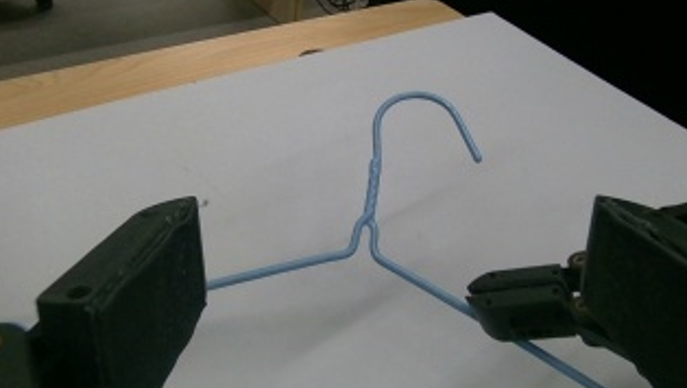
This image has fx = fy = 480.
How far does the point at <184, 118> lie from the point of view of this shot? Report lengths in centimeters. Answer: 36.9 cm.
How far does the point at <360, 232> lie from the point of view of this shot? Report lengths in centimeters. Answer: 31.1 cm.
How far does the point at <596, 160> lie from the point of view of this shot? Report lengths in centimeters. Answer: 40.7 cm.
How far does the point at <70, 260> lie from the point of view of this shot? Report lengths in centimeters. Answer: 27.0 cm.
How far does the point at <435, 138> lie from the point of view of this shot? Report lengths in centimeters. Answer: 39.7 cm.
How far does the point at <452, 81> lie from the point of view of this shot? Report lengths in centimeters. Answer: 46.3 cm.
